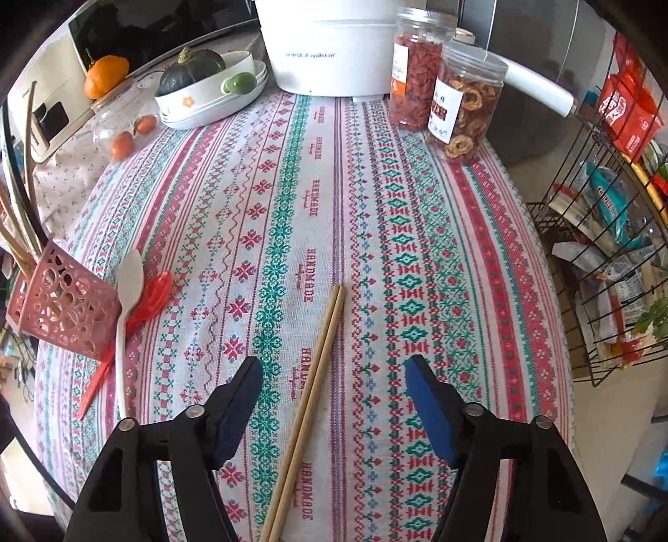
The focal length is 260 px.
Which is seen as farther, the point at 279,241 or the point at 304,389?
the point at 279,241

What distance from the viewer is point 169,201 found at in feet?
0.706

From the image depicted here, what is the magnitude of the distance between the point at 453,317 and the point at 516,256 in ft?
0.269

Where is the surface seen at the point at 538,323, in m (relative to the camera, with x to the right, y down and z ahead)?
(0.148, 0.022, 0.144)

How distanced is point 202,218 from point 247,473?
205mm

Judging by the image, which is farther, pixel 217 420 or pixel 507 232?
pixel 507 232

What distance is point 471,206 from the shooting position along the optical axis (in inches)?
7.52

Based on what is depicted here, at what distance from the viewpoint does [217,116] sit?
25.4 cm

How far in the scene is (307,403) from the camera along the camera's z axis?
14.0 centimetres

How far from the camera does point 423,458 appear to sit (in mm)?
122

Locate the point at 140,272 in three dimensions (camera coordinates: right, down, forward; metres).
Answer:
(-0.165, -0.017, 0.171)

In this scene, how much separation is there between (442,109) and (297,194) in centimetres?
15.1

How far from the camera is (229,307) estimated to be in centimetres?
16.8

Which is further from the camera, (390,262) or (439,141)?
(439,141)

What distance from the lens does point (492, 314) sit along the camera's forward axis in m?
0.153

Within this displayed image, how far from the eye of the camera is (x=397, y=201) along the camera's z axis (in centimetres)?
19.6

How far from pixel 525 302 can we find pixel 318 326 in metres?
0.151

